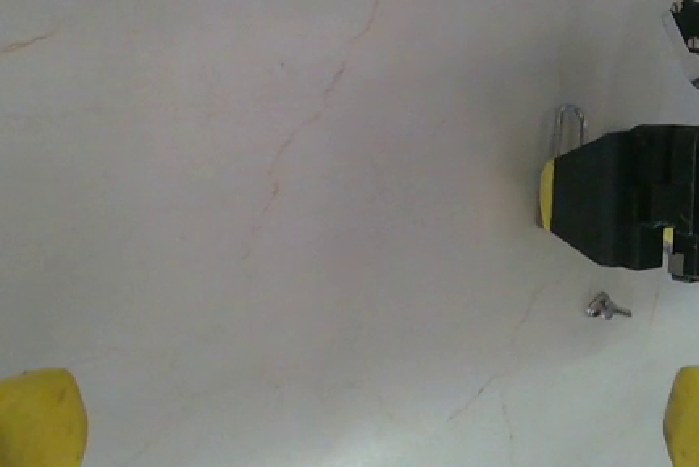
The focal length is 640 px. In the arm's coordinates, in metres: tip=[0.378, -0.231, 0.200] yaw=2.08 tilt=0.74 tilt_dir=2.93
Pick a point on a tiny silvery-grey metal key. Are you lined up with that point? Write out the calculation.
Tiny silvery-grey metal key: pixel (602, 304)
Where the gripper would land, going straight down: (137, 288)
Gap right in the image ≈ 0.265 m
Gap up in the image ≈ -0.026 m
Image right, in the arm's axes = (cos(yaw), sin(yaw)) = (cos(2.08), sin(2.08)) = (-0.487, 0.873)
Image up, in the arm's axes = (-sin(yaw), cos(yaw)) = (-0.873, -0.487)
Move = gap right × image right + gap up × image up = 0.265 × (-0.487, 0.873) + (-0.026) × (-0.873, -0.487) = (-0.106, 0.244) m
New position = tip + move = (0.378, -0.231) + (-0.106, 0.244) = (0.272, 0.013) m
Length of the move = √((-0.106)² + 0.244²) = 0.266 m
Lined up (within 0.02 m)? 0.266 ≥ 0.02, so no
